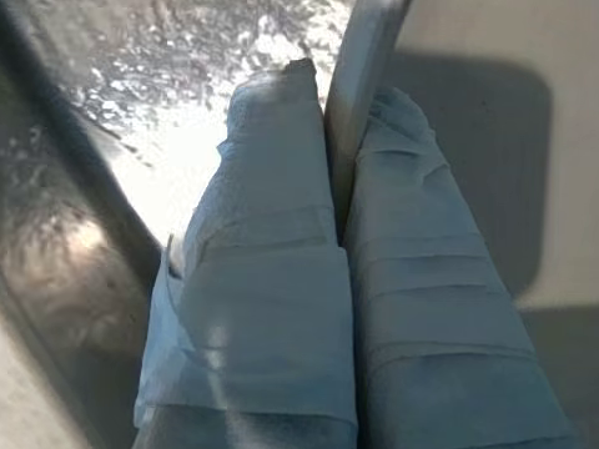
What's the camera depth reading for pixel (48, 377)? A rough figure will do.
The camera is 21 centimetres from pixel (48, 377).

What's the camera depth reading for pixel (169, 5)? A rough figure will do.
The camera is 41 centimetres from pixel (169, 5).

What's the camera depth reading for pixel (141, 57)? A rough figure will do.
The camera is 41 centimetres from pixel (141, 57).

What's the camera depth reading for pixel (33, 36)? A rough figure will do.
The camera is 41 centimetres from pixel (33, 36).

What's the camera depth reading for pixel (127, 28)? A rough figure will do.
The camera is 41 centimetres from pixel (127, 28).

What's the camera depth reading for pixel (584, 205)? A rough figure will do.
The camera is 17 centimetres from pixel (584, 205).

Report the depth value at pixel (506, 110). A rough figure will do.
Roughly 15 centimetres from the viewpoint.

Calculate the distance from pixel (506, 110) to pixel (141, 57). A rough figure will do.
Around 30 centimetres.

